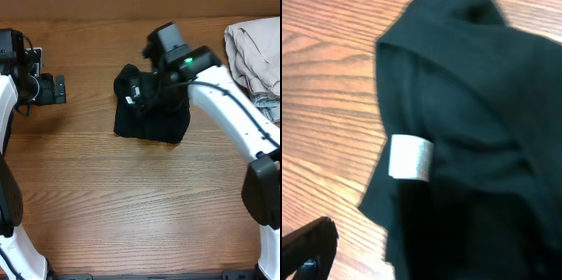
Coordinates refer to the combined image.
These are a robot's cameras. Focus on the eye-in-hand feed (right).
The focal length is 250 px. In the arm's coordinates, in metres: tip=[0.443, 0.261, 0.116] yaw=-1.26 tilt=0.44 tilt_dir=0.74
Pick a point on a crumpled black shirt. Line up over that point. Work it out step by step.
Crumpled black shirt: pixel (534, 132)
Spot straight below the gripper: (481, 175)
Offset right in the image ≈ 0.042 m
Offset up in the image ≈ 0.036 m
Image right, in the arm's axes = (cos(yaw), sin(yaw)) = (cos(-1.26), sin(-1.26)) = (0.306, -0.952)
Image up, in the arm's axes = (-sin(yaw), cos(yaw)) = (0.952, 0.306)
Move = offset right × image right + offset up × image up = 0.042 × (0.306, -0.952) + 0.036 × (0.952, 0.306) = (0.047, -0.029) m
New position = tip + move = (0.443, 0.261) + (0.047, -0.029) = (0.490, 0.232) m
Length of the move = √(0.047² + (-0.029)²) = 0.055 m
Lined up to begin with (within 0.02 m)? 0.055 ≥ 0.02, so no
